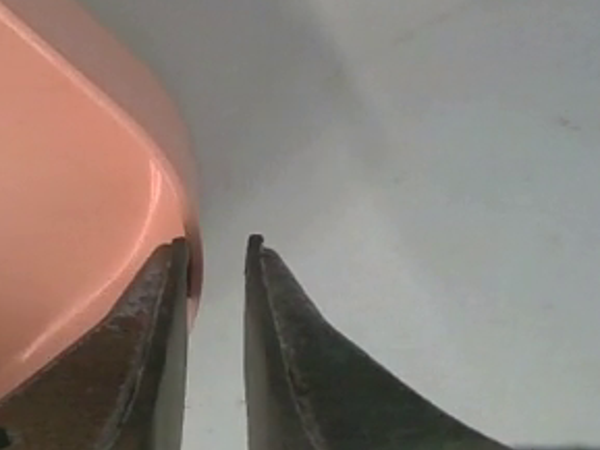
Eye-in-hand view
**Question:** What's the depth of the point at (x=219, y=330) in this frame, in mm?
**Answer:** Around 207 millimetres

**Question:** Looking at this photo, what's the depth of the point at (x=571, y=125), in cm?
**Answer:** Around 19.5 centimetres

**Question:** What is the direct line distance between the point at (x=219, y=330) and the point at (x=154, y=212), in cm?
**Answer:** Around 3.6 centimetres

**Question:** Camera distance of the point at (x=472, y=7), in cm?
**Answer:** Around 18.2 centimetres

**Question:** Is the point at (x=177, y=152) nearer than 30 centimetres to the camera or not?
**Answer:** Yes

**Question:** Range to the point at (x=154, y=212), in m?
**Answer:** Around 0.186 metres

